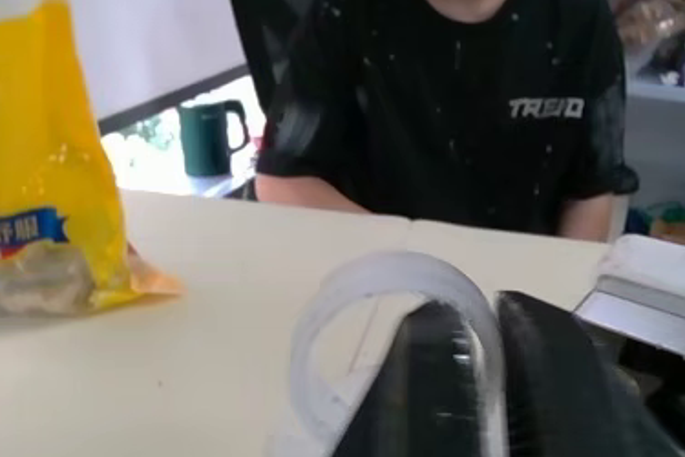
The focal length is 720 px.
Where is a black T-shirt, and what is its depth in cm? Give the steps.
Pixel: (433, 117)
Edges: (291, 56), (624, 101)
Size in the image = sqrt((624 - 291)^2 + (101 - 56)^2) = 336 px
Actual size ≈ 42.6 cm
Distance = focal length * actual size / size in the image = 720 * 42.6 / 336 = 91.3 cm
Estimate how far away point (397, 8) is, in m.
0.860
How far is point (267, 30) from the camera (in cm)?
112.4
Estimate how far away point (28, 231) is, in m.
0.460
